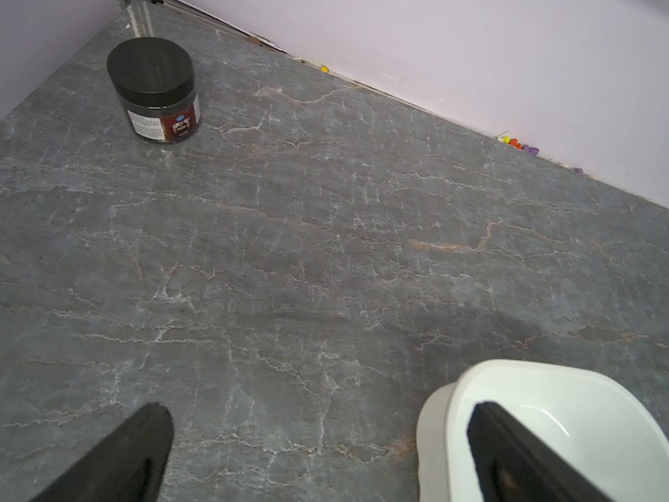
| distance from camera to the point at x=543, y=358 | 12in. |
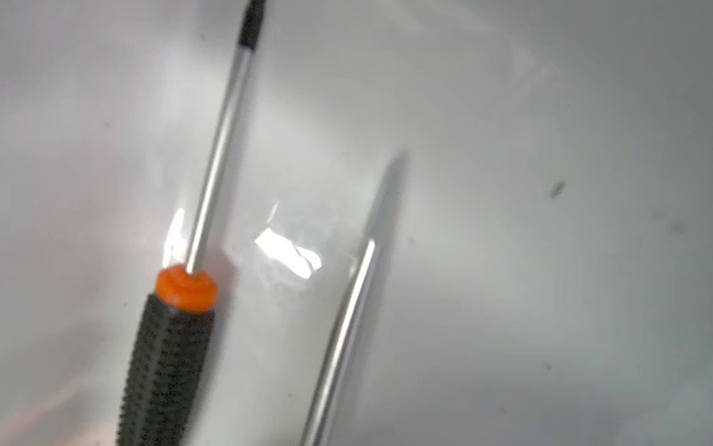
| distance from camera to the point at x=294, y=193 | 3in. |
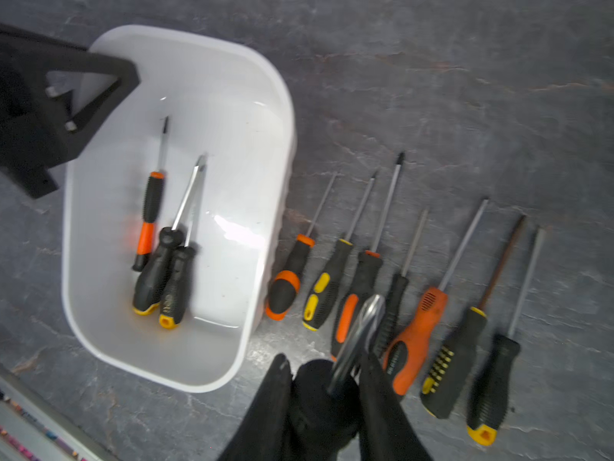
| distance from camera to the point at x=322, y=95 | 11in. |
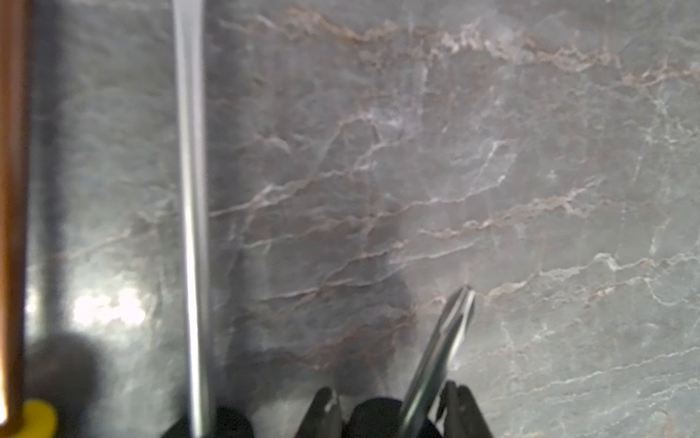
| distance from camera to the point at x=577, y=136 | 4in. |
